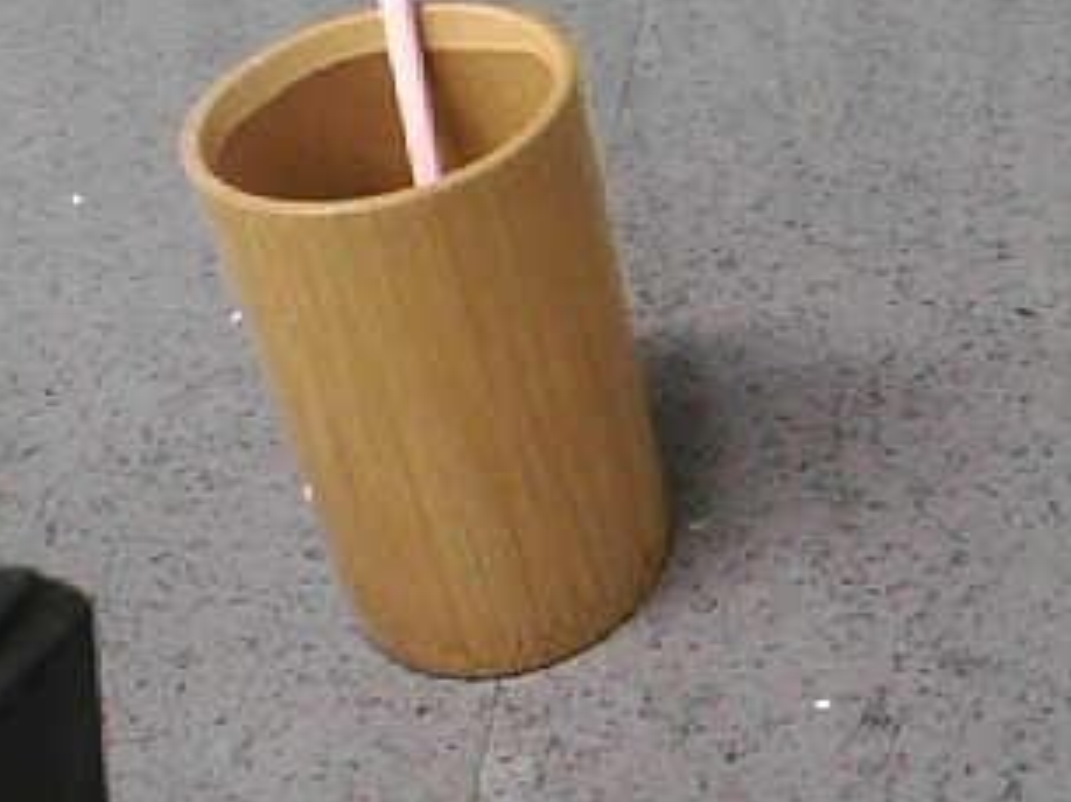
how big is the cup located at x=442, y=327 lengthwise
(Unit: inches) 5.9 inches
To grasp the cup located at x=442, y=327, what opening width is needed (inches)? 3.0 inches
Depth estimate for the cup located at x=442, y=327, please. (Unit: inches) 13.0 inches
